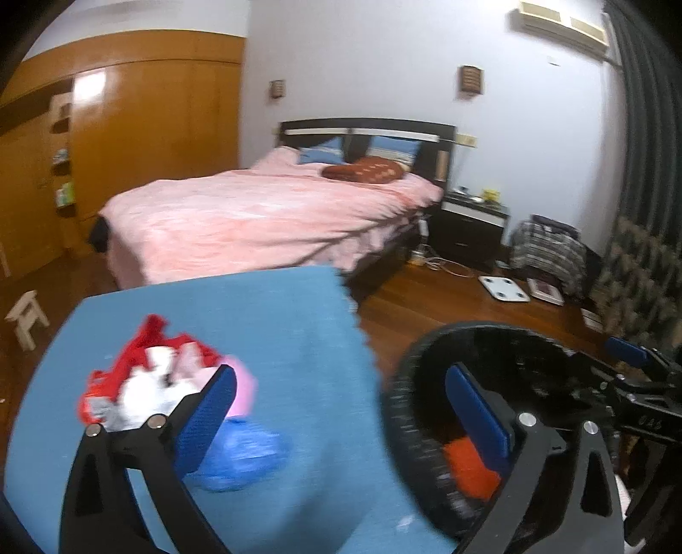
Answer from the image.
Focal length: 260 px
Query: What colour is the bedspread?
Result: Light pink
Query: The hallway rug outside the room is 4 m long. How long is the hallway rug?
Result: 4 m
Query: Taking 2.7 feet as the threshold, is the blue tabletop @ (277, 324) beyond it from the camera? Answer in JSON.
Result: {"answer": false}
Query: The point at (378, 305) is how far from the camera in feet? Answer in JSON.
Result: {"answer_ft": 4.2}
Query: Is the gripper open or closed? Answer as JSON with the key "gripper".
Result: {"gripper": "open"}
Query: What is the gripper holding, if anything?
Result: The gripper isn't holding anything.
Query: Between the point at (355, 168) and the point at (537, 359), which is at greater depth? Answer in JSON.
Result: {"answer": "point at (355, 168)"}
